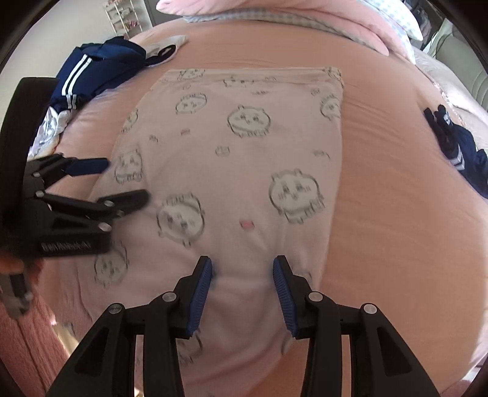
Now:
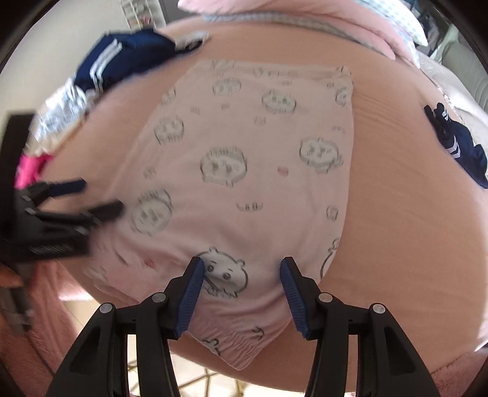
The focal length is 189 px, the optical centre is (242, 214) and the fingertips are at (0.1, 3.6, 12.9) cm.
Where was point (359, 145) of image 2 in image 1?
[348, 172]
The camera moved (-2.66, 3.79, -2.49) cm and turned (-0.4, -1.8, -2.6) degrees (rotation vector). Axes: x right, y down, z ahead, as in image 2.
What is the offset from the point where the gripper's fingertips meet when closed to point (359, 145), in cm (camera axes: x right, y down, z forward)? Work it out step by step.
Match in image 1: (348, 172)
Lens distortion: too large to triangulate
Depth by eye ≈ 15.0 cm
Right of the camera ≈ 11.6 cm
Down from the camera ≈ -6.7 cm
Offset = (right, down, depth) − fingertips = (11.6, -6.7, 15.0) − (0.1, 3.6, 12.9) = (11.5, -10.3, 2.1) cm
Between the fingers? no
